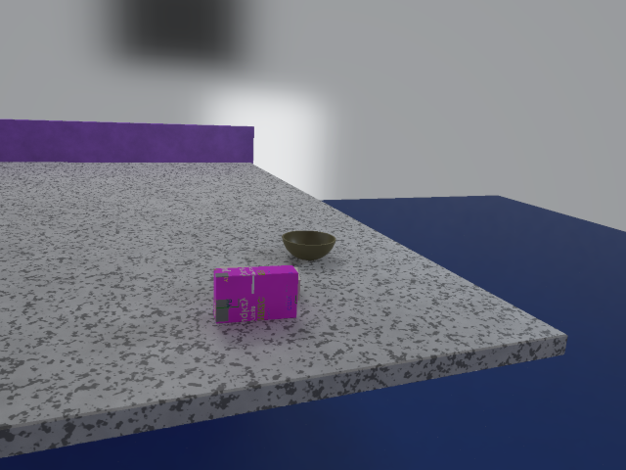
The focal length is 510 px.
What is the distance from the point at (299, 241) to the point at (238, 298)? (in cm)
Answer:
32
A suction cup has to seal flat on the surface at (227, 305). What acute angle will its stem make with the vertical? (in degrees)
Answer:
90
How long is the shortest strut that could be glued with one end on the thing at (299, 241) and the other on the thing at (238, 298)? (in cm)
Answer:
18
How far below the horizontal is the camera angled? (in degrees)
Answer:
15
